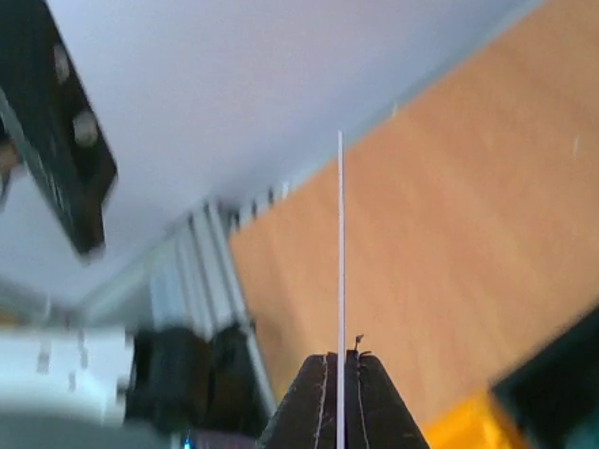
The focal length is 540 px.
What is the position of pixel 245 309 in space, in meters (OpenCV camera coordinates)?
(-0.063, 0.100, 0.642)

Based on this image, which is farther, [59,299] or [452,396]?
[59,299]

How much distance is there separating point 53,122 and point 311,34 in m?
0.57

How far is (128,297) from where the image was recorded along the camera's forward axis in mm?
775

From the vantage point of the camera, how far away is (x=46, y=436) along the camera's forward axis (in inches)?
28.27

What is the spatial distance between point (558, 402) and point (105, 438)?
1.673 ft

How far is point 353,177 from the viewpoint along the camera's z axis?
0.65 m

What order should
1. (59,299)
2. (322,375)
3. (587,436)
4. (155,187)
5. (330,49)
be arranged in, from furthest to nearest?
(59,299) → (155,187) → (330,49) → (587,436) → (322,375)

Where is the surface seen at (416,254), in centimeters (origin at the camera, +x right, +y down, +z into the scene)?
(12.1, 3.1, 54.7)

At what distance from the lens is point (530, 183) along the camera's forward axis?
514 mm

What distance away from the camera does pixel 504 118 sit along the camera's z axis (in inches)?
22.43

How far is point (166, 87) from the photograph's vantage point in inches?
25.29

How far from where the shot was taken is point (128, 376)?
455mm

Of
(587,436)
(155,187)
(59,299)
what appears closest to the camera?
(587,436)

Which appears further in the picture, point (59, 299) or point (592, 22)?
point (59, 299)

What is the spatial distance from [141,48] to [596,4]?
0.52 m

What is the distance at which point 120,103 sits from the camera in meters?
0.64

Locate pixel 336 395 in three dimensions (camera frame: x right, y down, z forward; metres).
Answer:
(0.005, 0.025, 0.078)

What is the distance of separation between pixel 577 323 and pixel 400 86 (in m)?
0.47

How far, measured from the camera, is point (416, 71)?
72.6cm

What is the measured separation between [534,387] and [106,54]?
534 mm

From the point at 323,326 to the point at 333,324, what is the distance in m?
0.01
